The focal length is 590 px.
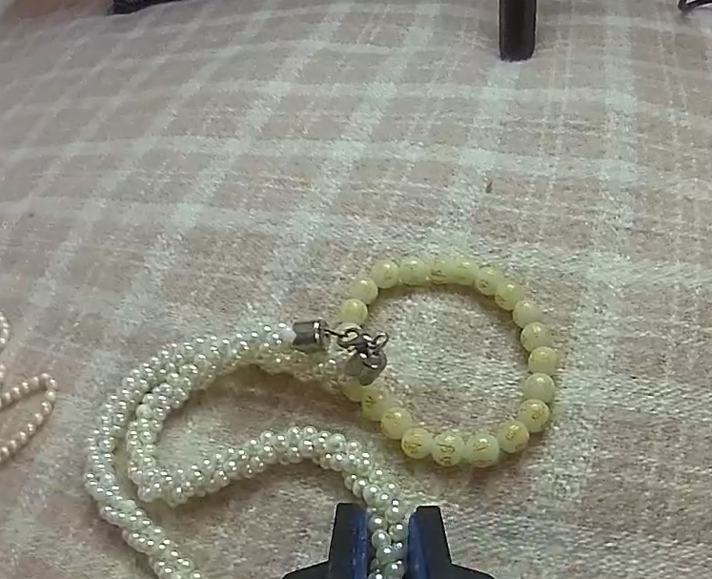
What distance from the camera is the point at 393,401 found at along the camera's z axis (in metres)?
0.14

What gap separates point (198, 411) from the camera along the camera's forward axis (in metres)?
0.15

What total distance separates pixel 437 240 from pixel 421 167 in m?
0.03

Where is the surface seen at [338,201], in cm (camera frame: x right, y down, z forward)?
(-0.6, -2.9, 19.1)

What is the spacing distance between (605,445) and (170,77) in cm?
26.4

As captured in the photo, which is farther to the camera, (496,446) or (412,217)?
(412,217)

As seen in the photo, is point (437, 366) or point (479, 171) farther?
point (479, 171)

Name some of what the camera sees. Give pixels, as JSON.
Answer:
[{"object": "twisted white pearl necklace", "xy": [142, 468]}, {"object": "yellow bead bracelet", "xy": [525, 372]}]

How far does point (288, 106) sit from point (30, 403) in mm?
152

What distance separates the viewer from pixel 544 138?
0.19 metres

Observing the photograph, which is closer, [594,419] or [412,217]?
[594,419]

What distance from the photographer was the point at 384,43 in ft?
0.84

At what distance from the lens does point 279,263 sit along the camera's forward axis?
0.18 meters

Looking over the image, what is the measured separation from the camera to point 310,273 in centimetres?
17.4

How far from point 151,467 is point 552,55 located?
0.714ft

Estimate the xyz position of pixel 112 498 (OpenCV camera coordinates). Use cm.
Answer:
(-6.4, 5.3, 13.8)

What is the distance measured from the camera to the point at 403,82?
23.2 cm

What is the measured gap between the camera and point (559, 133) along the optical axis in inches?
7.61
